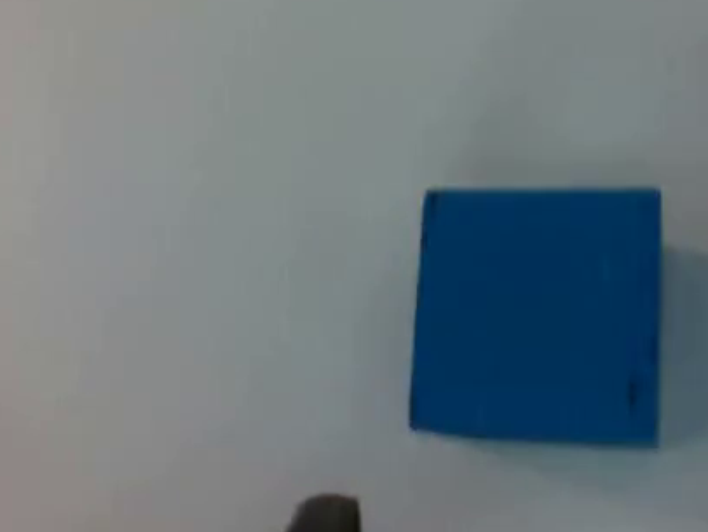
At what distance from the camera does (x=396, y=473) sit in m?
0.275

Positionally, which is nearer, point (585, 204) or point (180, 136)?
point (585, 204)

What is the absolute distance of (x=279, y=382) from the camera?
0.291 m

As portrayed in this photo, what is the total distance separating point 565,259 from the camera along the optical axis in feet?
0.721

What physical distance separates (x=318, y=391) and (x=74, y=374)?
0.075 metres

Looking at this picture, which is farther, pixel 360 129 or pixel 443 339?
pixel 360 129

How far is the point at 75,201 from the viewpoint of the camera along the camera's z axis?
0.324m

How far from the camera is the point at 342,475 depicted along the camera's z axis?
279mm

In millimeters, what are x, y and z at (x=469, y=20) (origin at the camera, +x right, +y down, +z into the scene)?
(33, -69, 300)

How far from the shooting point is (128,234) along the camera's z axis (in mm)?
316

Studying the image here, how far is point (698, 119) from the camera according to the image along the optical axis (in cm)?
27.4

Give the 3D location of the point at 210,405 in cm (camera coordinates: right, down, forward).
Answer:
(-4.0, 3.9, 29.5)

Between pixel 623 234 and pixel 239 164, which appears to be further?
pixel 239 164

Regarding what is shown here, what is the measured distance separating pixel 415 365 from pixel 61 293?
5.36 inches

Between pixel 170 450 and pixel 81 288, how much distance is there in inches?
2.25

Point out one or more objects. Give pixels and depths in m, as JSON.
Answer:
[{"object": "blue cube", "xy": [537, 318], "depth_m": 0.219}]

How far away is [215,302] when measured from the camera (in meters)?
0.303

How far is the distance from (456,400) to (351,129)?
0.353 feet
